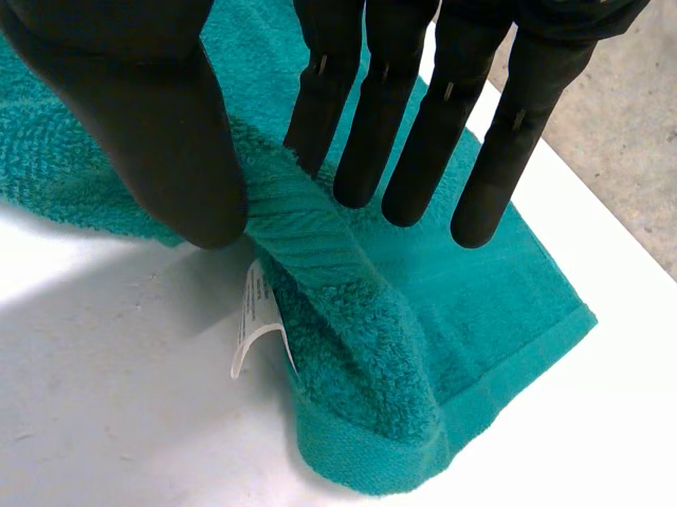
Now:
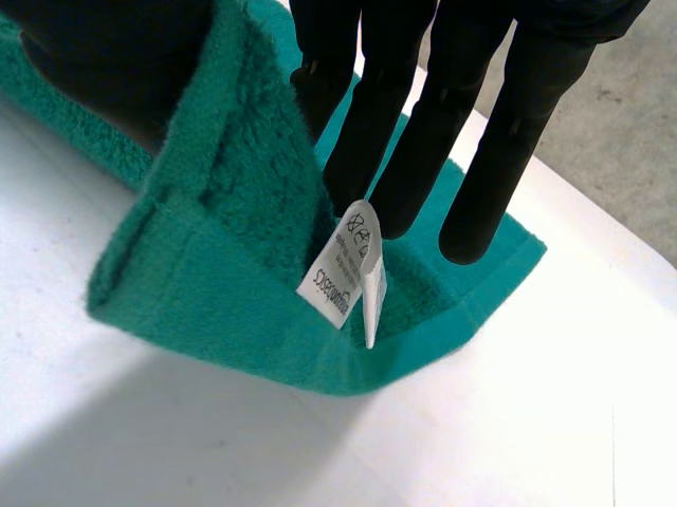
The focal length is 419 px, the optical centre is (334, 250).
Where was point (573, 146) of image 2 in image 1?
[631, 184]
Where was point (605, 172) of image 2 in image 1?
[659, 216]
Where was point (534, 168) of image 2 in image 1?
[587, 203]
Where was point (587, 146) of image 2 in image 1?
[645, 186]
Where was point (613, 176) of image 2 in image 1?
[666, 222]
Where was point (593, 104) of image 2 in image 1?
[663, 144]
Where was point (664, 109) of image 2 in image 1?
out of view
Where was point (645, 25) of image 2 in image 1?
out of view
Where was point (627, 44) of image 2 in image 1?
out of view
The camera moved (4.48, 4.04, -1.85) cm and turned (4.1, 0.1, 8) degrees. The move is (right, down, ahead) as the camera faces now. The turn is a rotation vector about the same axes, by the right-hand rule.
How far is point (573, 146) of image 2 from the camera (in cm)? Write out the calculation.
Match in image 1: (631, 184)
Lens distortion: small
With the camera's turn undone = (631, 184) rotated by (-4.1, -0.1, -8) degrees = (616, 174)
Parallax in x = 616 - 573 = 43 px
Pixels from centre = 616 - 334 = 282 px
Depth = (focal length * move right - pixels from centre * move ahead) / parallax = (419 * 4.48 - 282 * (-1.85)) / 43 = (1877.12 - (-521.7)) / 43 = 2398.82 / 43 = 55.8 cm
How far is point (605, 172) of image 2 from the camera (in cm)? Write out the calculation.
Match in image 1: (659, 216)
Lens distortion: small
With the camera's turn undone = (659, 216) rotated by (-4.1, -0.1, -8) degrees = (650, 202)
Parallax in x = 650 - 605 = 45 px
Pixels from centre = 650 - 334 = 316 px
Depth = (focal length * move right - pixels from centre * move ahead) / parallax = (419 * 4.48 - 316 * (-1.85)) / 45 = (1877.12 - (-584.6)) / 45 = 2461.72 / 45 = 54.7 cm
